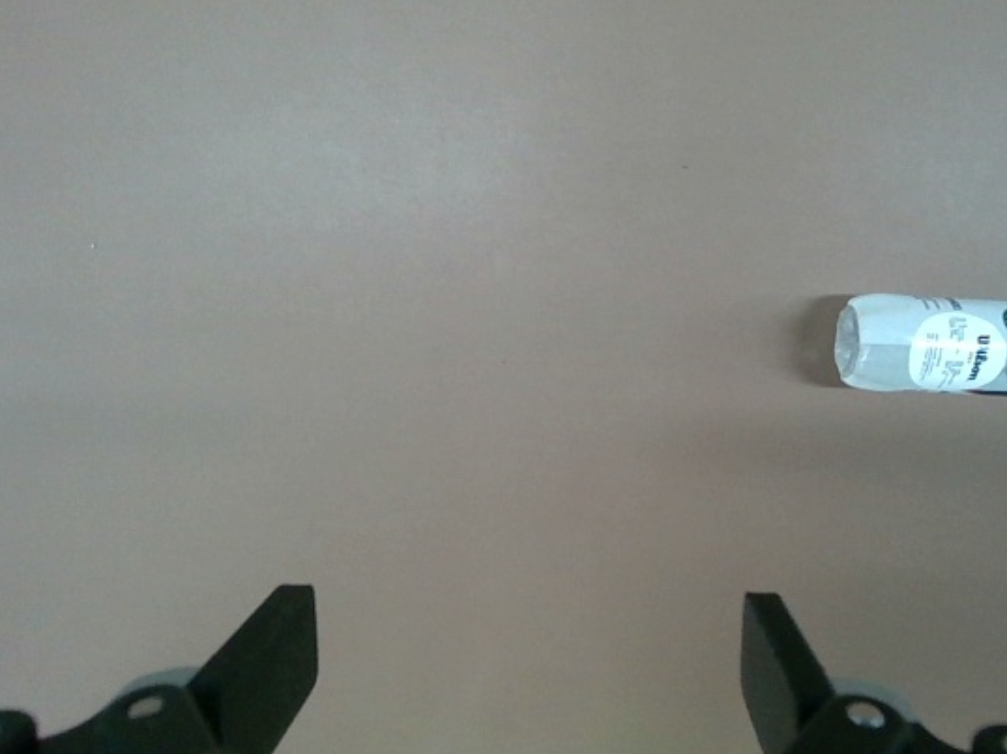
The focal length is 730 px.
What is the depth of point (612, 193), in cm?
58.6
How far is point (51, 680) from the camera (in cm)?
69.5
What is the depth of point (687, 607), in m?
0.647
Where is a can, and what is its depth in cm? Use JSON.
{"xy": [921, 343], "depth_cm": 52.5}
